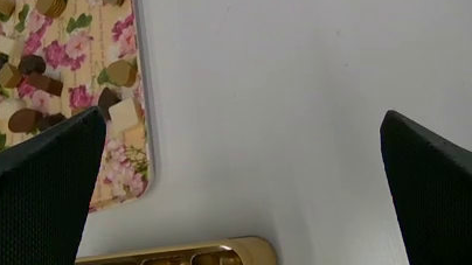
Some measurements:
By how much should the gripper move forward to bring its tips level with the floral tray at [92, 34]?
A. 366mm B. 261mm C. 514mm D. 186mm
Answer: B
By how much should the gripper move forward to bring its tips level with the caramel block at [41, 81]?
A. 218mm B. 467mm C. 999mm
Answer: A
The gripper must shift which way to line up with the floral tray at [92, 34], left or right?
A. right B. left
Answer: B
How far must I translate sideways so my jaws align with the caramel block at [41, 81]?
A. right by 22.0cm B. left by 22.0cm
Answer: B
